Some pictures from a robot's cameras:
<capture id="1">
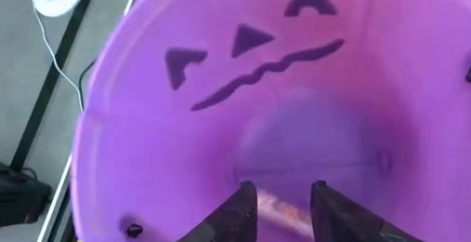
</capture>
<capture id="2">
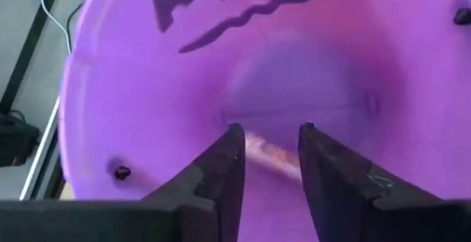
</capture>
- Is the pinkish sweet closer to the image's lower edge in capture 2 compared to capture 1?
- No
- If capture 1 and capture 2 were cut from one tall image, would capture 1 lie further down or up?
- Up
